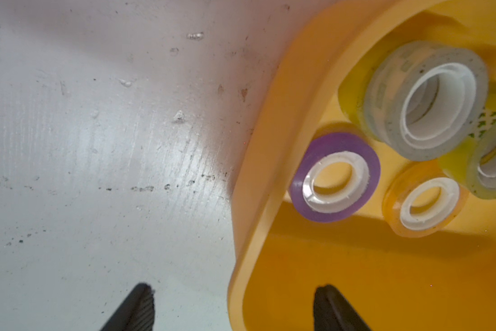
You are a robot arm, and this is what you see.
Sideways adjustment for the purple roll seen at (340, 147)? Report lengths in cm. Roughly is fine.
right by 6

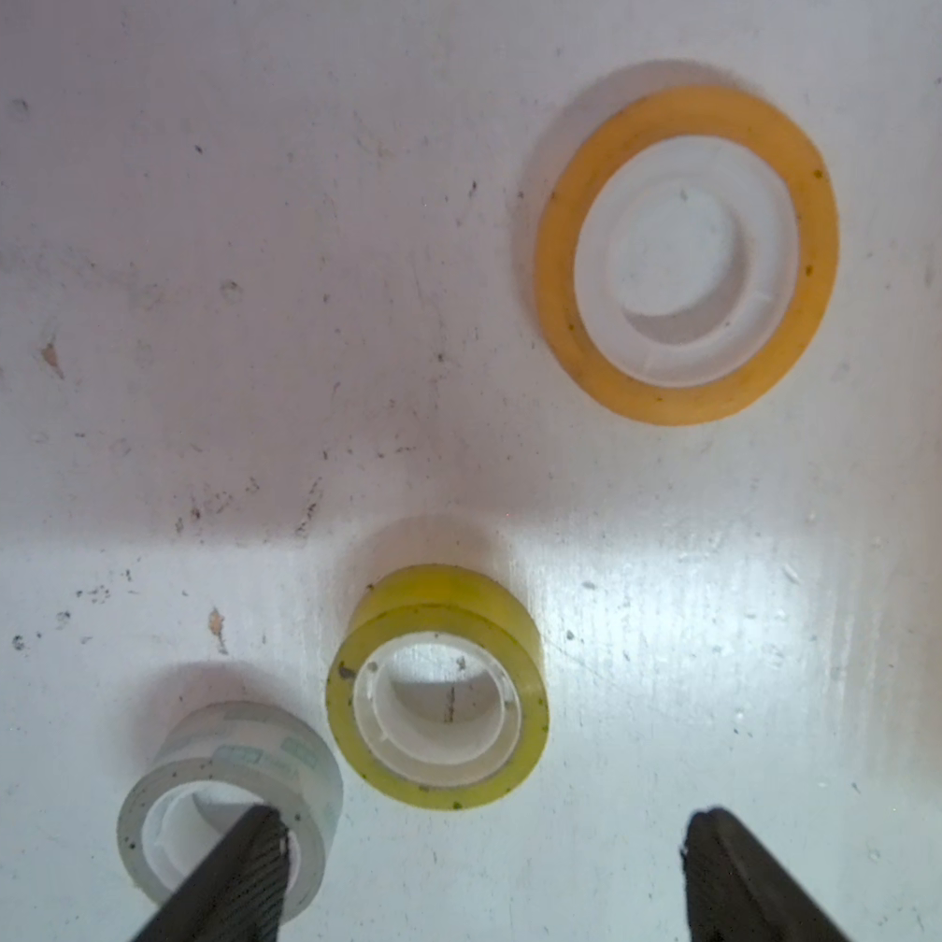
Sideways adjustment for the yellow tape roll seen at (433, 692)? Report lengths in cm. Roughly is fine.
left by 1

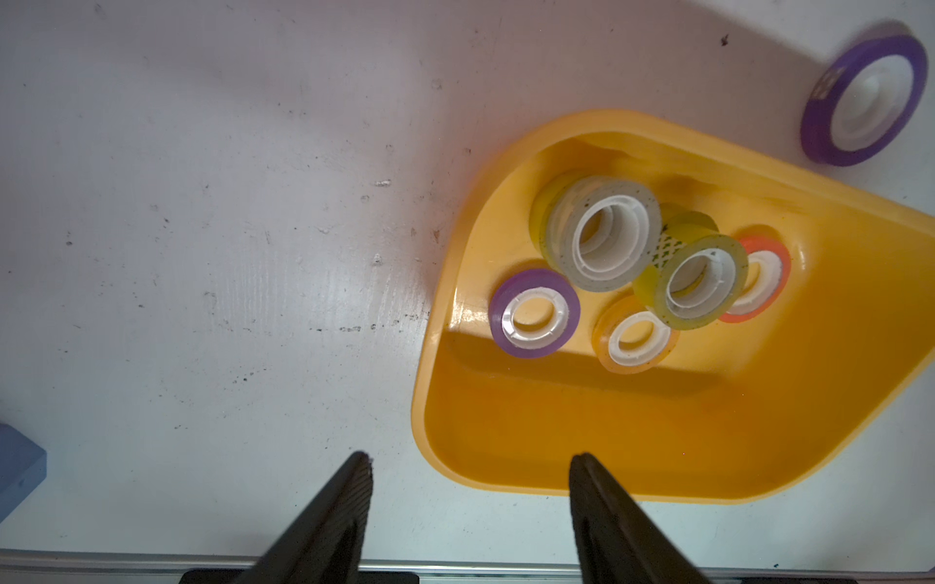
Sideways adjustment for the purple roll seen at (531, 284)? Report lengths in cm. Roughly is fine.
right by 4

